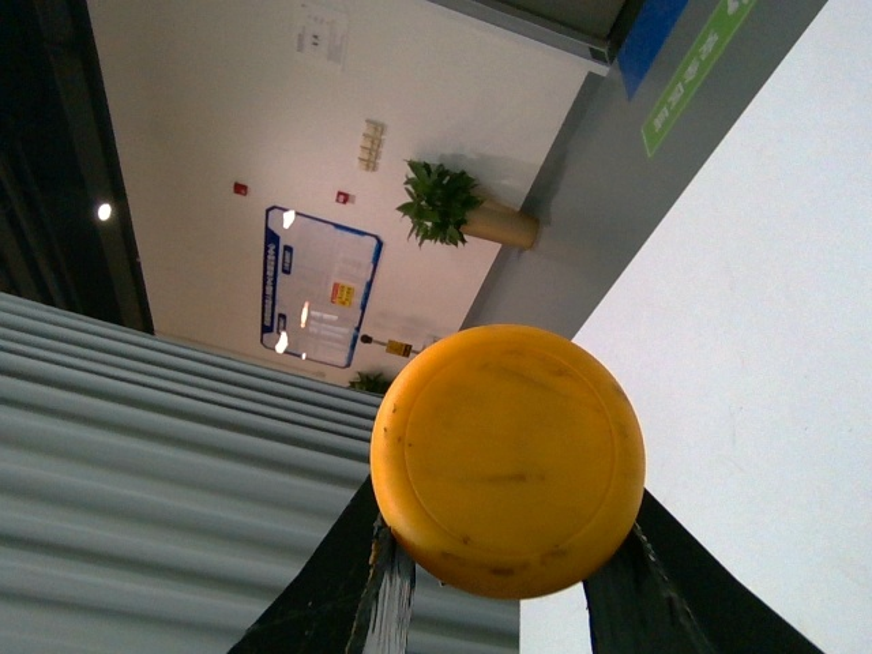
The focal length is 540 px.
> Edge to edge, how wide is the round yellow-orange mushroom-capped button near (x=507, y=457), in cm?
Looks like 3.8 cm.
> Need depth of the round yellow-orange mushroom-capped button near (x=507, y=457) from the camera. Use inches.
2.9 in, roughly.
